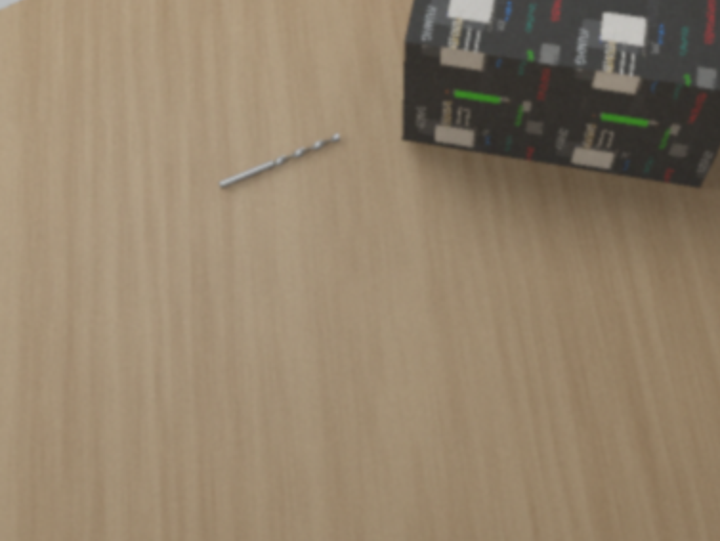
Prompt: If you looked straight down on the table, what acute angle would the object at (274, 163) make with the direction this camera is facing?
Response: 67°

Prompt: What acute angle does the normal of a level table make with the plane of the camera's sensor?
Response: 66°

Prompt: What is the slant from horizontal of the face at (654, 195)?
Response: 0°

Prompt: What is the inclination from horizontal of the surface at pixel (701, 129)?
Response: 90°

